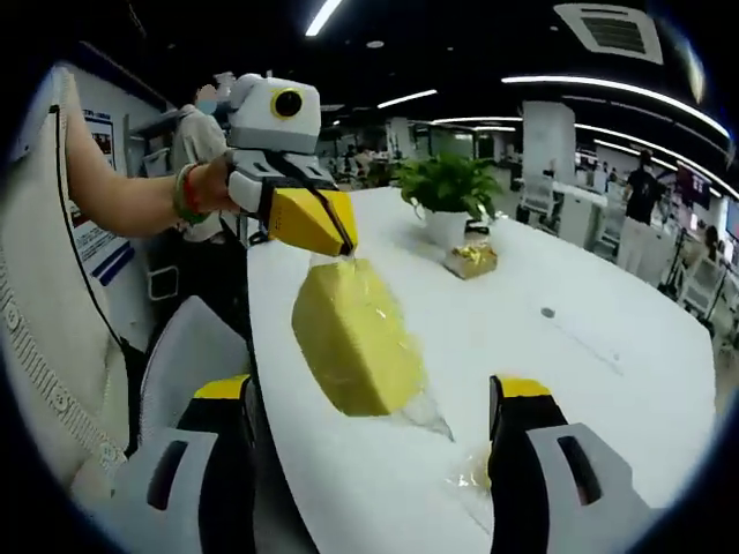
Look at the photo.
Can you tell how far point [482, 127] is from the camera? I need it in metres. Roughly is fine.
4.31 m

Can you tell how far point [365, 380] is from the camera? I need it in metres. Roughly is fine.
0.11 m

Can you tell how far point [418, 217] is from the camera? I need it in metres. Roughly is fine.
1.14 m

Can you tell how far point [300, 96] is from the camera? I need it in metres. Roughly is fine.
0.15 m

